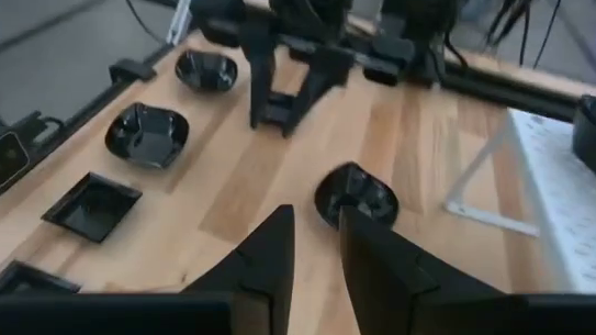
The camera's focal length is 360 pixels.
(1) Who is nearer to the camera, point 490,227 or point 83,70?
Solution: Point 490,227.
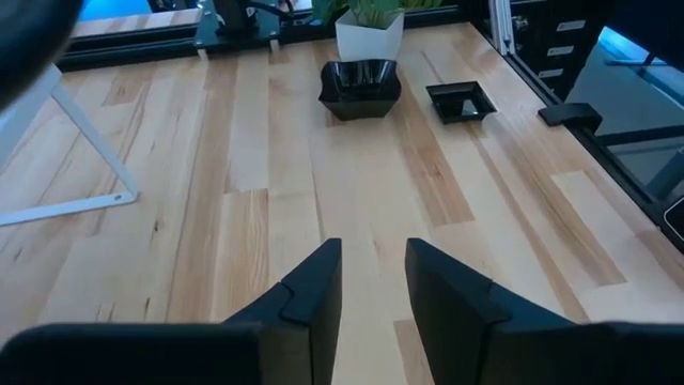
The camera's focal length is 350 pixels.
(2) Who is nearer to the camera, point 293,149 or point 77,45?
Solution: Point 293,149.
